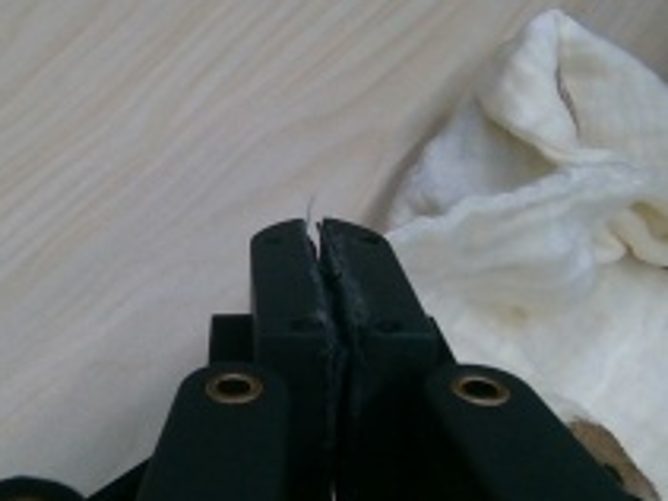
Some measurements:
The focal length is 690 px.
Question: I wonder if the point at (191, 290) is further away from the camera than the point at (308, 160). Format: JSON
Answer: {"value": false}

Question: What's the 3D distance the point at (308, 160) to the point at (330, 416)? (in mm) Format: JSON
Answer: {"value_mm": 150}

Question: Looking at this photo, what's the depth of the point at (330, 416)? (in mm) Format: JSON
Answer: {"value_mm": 84}

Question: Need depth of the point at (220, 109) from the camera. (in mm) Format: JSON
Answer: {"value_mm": 231}

